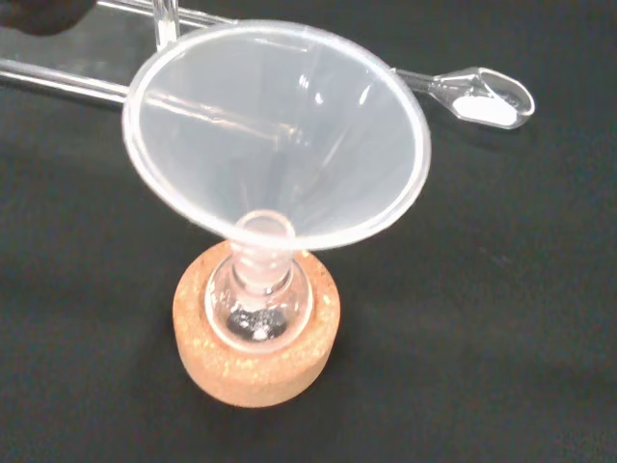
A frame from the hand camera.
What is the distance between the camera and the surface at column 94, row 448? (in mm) 262 mm
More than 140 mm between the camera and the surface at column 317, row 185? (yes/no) Yes
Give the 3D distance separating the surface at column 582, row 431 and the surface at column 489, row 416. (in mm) 47 mm
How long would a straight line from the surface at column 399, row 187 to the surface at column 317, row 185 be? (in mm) 47 mm
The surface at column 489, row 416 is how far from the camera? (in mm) 291 mm
